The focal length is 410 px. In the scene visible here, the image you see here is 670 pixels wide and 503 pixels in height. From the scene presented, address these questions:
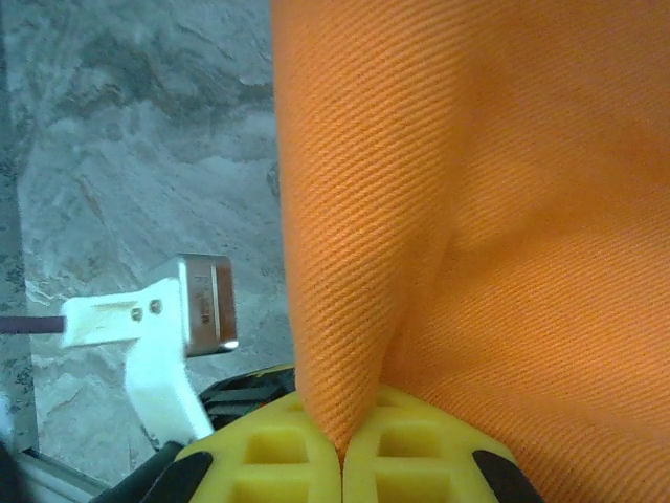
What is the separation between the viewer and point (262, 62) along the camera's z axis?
0.825 ft

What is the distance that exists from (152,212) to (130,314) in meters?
0.162

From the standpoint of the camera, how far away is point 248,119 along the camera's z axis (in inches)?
10.25

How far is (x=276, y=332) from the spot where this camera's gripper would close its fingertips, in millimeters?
180

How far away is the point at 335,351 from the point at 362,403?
0.038 ft

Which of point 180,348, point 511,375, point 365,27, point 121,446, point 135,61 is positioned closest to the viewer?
point 365,27

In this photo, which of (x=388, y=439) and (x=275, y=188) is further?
(x=275, y=188)

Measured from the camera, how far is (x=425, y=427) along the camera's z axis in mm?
71

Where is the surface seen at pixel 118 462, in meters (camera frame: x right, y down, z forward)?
(-0.195, 0.189, 0.363)

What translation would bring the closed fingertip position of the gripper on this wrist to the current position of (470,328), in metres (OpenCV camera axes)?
(0.031, -0.017, 0.004)

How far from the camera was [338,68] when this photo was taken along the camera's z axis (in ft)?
0.230

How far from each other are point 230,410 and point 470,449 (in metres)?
0.126

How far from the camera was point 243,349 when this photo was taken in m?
0.282

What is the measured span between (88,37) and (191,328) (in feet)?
0.966

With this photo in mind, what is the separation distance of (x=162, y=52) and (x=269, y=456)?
30.0cm

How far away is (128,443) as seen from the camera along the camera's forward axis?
35.3cm

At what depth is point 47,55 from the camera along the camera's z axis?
0.347m

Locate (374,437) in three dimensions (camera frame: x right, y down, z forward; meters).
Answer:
(0.006, 0.031, 0.069)

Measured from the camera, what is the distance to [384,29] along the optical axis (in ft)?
0.225

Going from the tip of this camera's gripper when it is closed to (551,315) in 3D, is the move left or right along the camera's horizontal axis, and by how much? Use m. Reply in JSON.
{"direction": "right", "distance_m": 0.050}

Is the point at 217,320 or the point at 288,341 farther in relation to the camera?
the point at 288,341

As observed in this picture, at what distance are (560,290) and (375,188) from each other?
0.057 metres

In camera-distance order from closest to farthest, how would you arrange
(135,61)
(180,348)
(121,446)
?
(180,348)
(135,61)
(121,446)

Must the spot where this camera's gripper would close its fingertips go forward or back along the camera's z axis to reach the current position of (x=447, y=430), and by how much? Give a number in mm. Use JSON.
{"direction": "back", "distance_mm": 24}

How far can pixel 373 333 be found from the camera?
7.4 cm

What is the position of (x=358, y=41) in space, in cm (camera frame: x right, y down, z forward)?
(0.4, -3.6, 6.9)

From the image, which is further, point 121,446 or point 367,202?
point 121,446
